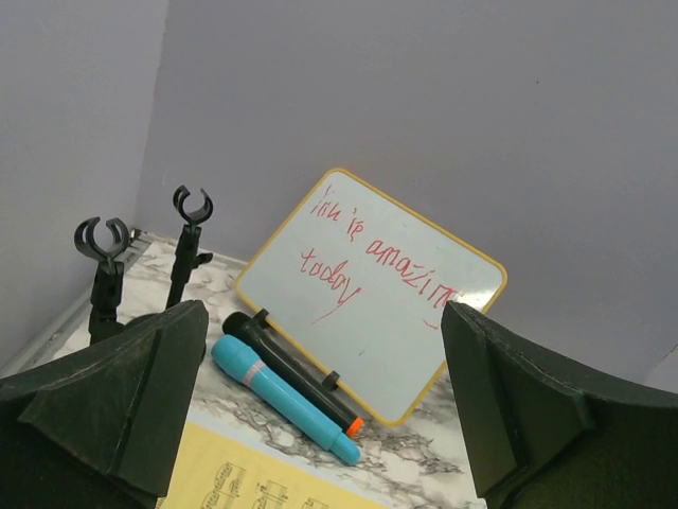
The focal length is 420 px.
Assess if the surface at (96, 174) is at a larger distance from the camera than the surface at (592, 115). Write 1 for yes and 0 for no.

0

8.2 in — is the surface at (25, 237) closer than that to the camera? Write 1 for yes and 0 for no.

0

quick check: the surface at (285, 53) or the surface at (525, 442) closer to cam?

The surface at (525, 442)

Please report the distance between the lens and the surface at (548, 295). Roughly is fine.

About 34 in

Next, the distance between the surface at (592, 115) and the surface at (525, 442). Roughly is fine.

About 30 in

